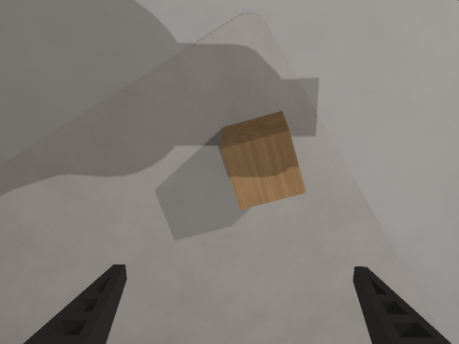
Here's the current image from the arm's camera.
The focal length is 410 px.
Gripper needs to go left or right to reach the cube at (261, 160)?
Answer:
right
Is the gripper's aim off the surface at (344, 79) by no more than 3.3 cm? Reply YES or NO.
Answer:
NO
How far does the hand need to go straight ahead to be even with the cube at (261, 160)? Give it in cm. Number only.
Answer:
8.8
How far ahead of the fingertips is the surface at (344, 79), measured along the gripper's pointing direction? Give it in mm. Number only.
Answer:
131
